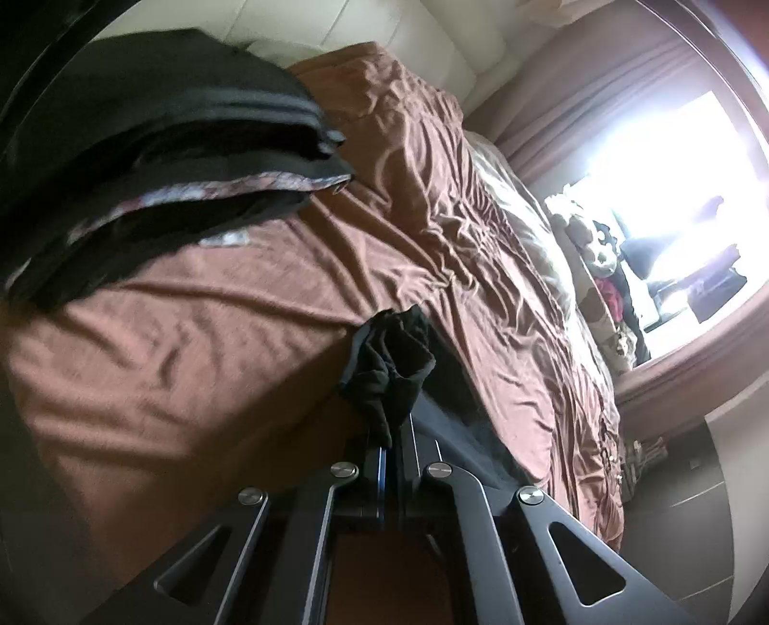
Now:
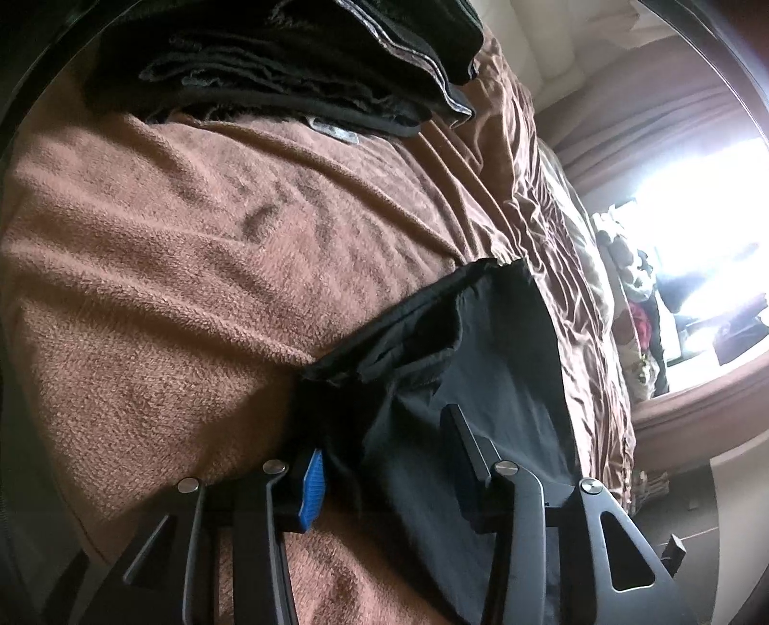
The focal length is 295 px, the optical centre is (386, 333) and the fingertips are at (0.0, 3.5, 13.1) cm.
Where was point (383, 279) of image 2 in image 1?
[269, 377]
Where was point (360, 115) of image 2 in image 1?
[240, 221]
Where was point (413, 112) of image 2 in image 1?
[292, 197]
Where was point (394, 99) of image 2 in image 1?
[264, 201]
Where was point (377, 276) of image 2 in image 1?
[264, 377]
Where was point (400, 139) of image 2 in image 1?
[294, 212]
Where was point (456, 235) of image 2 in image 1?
[350, 299]
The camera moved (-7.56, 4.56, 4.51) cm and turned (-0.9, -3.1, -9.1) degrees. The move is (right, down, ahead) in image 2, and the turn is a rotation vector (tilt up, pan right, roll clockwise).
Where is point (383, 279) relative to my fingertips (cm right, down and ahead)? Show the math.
In image 1: (269, 377)
Lens distortion: too large to triangulate
Depth by eye ≈ 16.1 cm
Right of the camera = (x - centre x) · depth / focal length = (383 - 386) · 16.1 / 295 = -0.2 cm
Down from the camera = (y - centre y) · depth / focal length = (279 - 333) · 16.1 / 295 = -2.9 cm
Offset = (right, down, depth) - fingertips = (-0.2, -2.9, 16.1) - (0.0, 3.5, 13.1) = (-0.2, -6.4, 3.0) cm
Is that point where the fingertips would close? no
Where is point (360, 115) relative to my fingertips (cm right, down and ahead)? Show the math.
In image 1: (240, 221)
Lens distortion: too large to triangulate
Depth by eye ≈ 17.3 cm
Right of the camera ≈ -1.9 cm
Down from the camera ≈ -16.0 cm
Offset = (right, down, depth) - fingertips = (-1.9, -16.0, 17.3) - (0.0, 3.5, 13.1) = (-1.9, -19.5, 4.2) cm
Is that point where the fingertips would close? no
